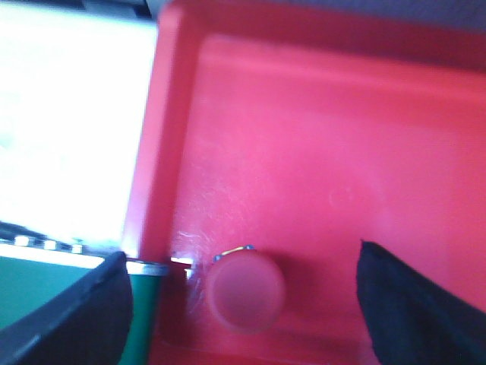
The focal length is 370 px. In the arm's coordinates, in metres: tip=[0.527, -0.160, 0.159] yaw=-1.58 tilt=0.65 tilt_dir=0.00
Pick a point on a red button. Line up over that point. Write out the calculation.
Red button: pixel (246, 292)
Spot straight below the gripper: (248, 279)
Gap right in the image ≈ -0.001 m
Gap up in the image ≈ -0.005 m
Image right, in the arm's axes = (cos(yaw), sin(yaw)) = (cos(-1.58), sin(-1.58)) = (-0.009, -1.000)
Image up, in the arm's axes = (-sin(yaw), cos(yaw)) = (1.000, -0.009)
Move = gap right × image right + gap up × image up = -0.001 × (-0.009, -1.000) + (-0.005) × (1.000, -0.009) = (-0.005, 0.001) m
Goal = tip + move = (0.527, -0.160) + (-0.005, 0.001) = (0.522, -0.159) m
Length of the move = √((-0.005)² + 0.001²) = 0.005 m
Already lined up (within 0.02 m)? 0.005 < 0.02, so yes
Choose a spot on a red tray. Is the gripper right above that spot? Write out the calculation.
Red tray: pixel (319, 151)
Spot straight below the gripper: (248, 279)
Gap right in the image ≈ 0.053 m
Gap up in the image ≈ 0.088 m
Image right, in the arm's axes = (cos(yaw), sin(yaw)) = (cos(-1.58), sin(-1.58)) = (-0.009, -1.000)
Image up, in the arm's axes = (-sin(yaw), cos(yaw)) = (1.000, -0.009)
Move = gap right × image right + gap up × image up = 0.053 × (-0.009, -1.000) + 0.088 × (1.000, -0.009) = (0.088, -0.054) m
Goal = tip + move = (0.527, -0.160) + (0.088, -0.054) = (0.615, -0.214) m
Length of the move = √(0.088² + (-0.054)²) = 0.103 m
Lined up (within 0.02 m)? 0.103 ≥ 0.02, so no
